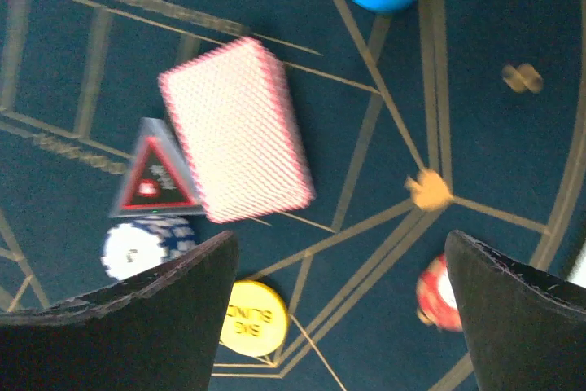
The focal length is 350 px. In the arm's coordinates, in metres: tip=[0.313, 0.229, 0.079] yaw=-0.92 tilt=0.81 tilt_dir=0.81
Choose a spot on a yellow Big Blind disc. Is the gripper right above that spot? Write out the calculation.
Yellow Big Blind disc: pixel (255, 323)
Spot straight below the gripper: (360, 215)
Error right in the image ≈ -0.068 m
Error up in the image ≈ -0.071 m
Image right, in the arm's axes = (cos(yaw), sin(yaw)) = (cos(-0.92), sin(-0.92)) = (0.606, -0.796)
Image up, in the arm's axes = (-sin(yaw), cos(yaw)) = (0.796, 0.606)
Move = error right × image right + error up × image up = -0.068 × (0.606, -0.796) + (-0.071) × (0.796, 0.606) = (-0.098, 0.011) m
New position = tip + move = (0.313, 0.229) + (-0.098, 0.011) = (0.215, 0.240) m
Distance to move = √((-0.098)² + 0.011²) = 0.099 m
Lined up (within 0.02 m)? 0.099 ≥ 0.02, so no
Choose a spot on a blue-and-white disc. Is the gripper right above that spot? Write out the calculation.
Blue-and-white disc: pixel (147, 240)
Spot straight below the gripper: (360, 215)
Error right in the image ≈ -0.120 m
Error up in the image ≈ -0.011 m
Image right, in the arm's axes = (cos(yaw), sin(yaw)) = (cos(-0.92), sin(-0.92)) = (0.606, -0.796)
Image up, in the arm's axes = (-sin(yaw), cos(yaw)) = (0.796, 0.606)
Move = error right × image right + error up × image up = -0.120 × (0.606, -0.796) + (-0.011) × (0.796, 0.606) = (-0.081, 0.089) m
New position = tip + move = (0.313, 0.229) + (-0.081, 0.089) = (0.232, 0.318) m
Distance to move = √((-0.081)² + 0.089²) = 0.120 m
Lined up (within 0.02 m)? 0.120 ≥ 0.02, so no
